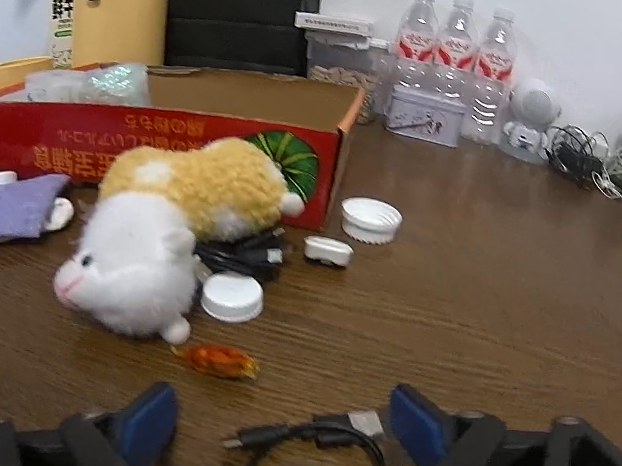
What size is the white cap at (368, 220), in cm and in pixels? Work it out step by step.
True size ≈ 3.8 cm
Opposite edges: (342, 212), (396, 230)
Apparent size = √((396 - 342)² + (230 - 212)²) = 57 px
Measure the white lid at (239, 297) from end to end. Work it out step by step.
True size ≈ 2.9 cm
Opposite edges: (202, 297), (262, 297)
Apparent size = 262 - 202 = 60 px
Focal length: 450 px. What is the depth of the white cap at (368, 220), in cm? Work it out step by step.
Distance from the camera = focal length · true size / apparent size = 450 · 3.8 / 57 = 30.0 cm
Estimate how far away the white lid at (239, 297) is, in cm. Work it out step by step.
Distance from the camera = focal length · true size / apparent size = 450 · 2.9 / 60 = 21.8 cm
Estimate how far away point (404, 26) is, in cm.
59.8
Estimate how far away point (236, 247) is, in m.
0.24
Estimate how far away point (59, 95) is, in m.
0.32
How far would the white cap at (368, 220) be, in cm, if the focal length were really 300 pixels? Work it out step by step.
Distance from the camera = focal length · true size / apparent size = 300 · 3.8 / 57 = 20.0 cm
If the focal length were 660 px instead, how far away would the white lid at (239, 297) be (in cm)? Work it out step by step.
Distance from the camera = focal length · true size / apparent size = 660 · 2.9 / 60 = 31.9 cm
